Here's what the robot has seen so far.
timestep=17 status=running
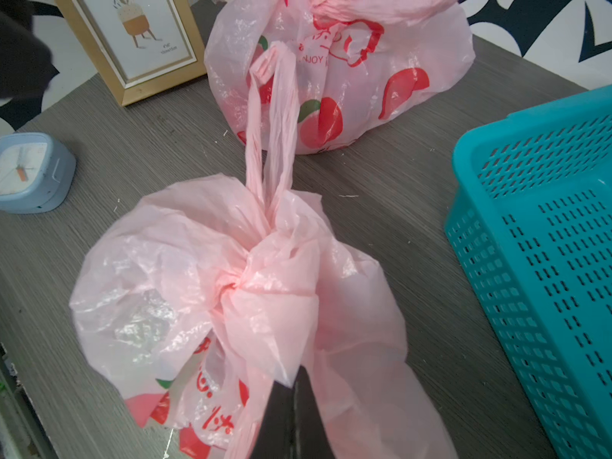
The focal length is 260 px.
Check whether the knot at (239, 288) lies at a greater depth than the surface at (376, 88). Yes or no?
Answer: No
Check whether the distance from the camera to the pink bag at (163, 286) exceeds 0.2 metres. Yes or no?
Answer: No
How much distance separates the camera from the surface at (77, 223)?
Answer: 0.311 metres
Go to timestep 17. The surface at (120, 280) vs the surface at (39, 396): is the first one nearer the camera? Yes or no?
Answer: Yes
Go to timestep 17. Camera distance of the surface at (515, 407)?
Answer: 0.232 metres
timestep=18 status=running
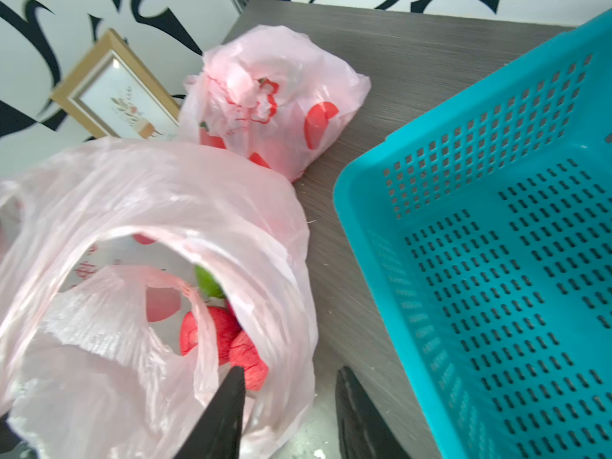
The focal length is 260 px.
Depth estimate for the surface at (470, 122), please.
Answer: 0.218 metres
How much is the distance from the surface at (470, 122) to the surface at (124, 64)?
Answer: 0.472 metres
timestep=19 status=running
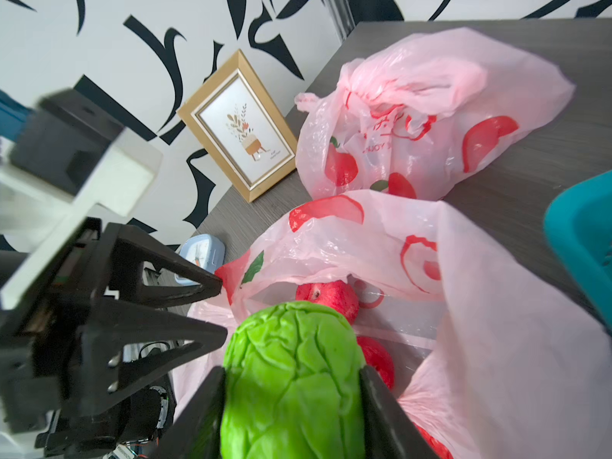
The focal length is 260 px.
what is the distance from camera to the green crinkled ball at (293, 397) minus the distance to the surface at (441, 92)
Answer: -0.147 metres
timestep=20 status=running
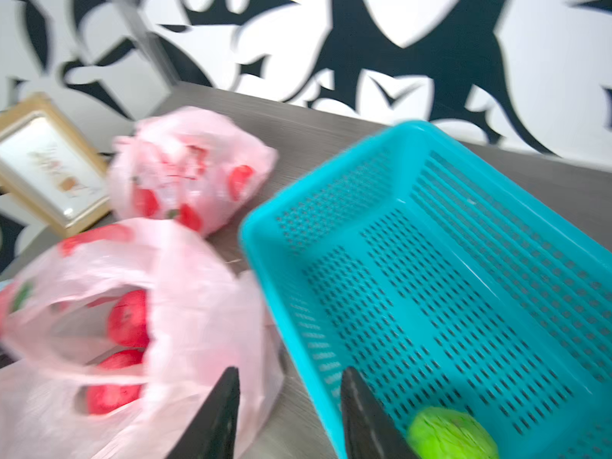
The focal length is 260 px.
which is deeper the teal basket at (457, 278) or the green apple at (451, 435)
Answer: The teal basket
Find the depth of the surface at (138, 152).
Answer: 0.352 metres
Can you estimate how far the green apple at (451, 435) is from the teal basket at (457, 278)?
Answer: 0.162 metres
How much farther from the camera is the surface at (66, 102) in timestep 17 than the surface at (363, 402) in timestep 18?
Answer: 0.309 metres
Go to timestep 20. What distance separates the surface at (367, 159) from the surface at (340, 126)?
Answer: 0.209 metres
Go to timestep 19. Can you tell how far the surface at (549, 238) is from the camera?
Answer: 0.174 metres
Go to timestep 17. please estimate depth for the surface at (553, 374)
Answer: 0.186 metres
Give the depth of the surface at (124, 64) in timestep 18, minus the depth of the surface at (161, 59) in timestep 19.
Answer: -0.063 metres
